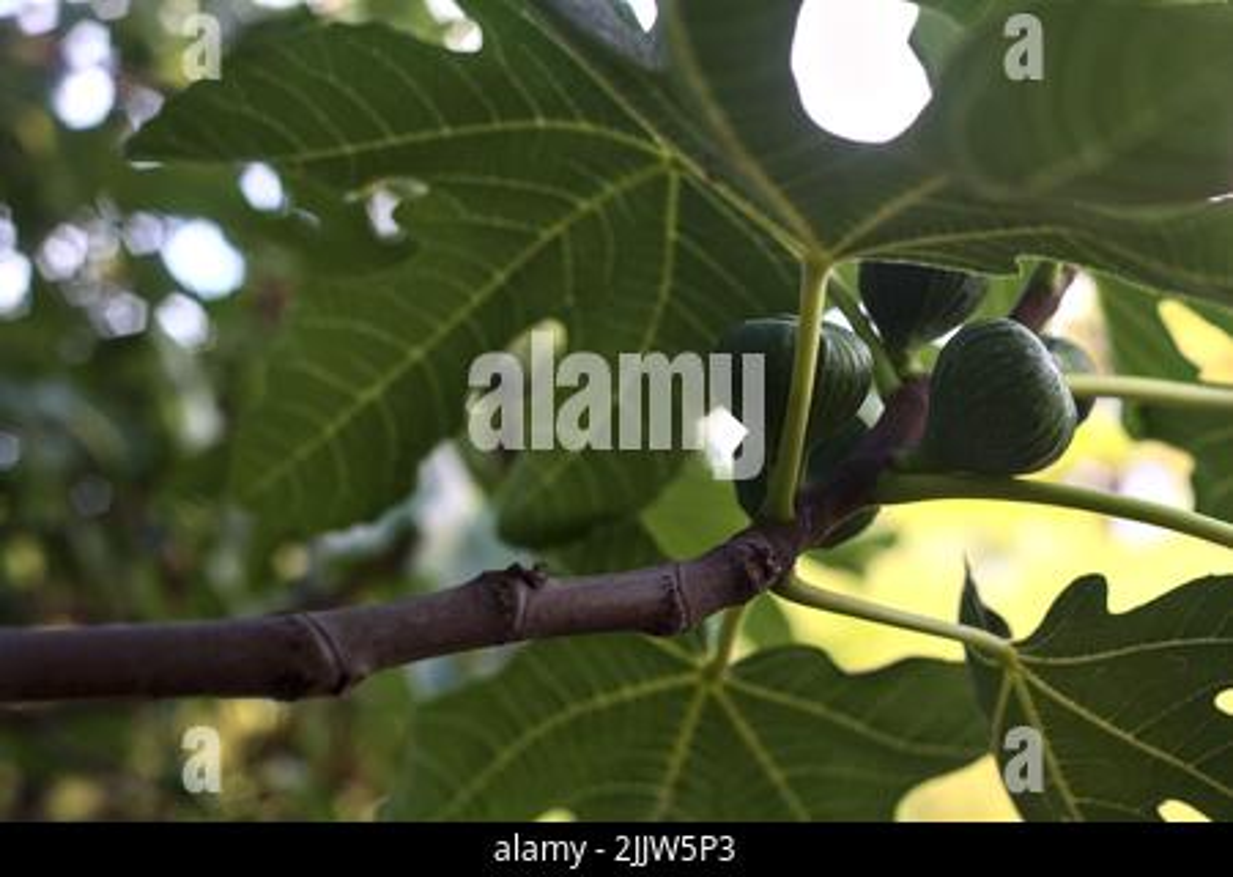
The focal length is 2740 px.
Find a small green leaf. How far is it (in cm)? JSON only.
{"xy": [689, 738], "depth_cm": 76.6}
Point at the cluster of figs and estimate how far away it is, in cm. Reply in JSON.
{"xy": [965, 382], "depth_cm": 60.1}
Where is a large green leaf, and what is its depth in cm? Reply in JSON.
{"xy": [475, 261], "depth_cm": 75.2}
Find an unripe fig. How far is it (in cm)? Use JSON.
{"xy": [995, 404], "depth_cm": 59.0}
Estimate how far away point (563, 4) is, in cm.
52.7
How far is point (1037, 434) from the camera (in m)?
0.595
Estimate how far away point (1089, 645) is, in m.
0.664
